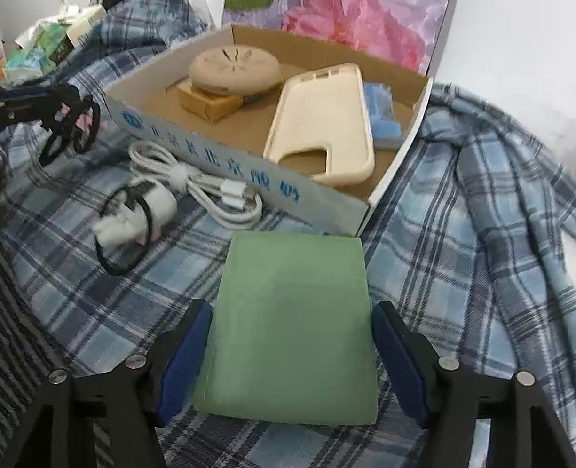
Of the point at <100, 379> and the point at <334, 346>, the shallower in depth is the point at <100, 379>.
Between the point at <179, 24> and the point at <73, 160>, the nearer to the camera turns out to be the point at <73, 160>.
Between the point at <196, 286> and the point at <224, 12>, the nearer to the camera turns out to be the point at <196, 286>.
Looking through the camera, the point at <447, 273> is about 0.16 metres away.
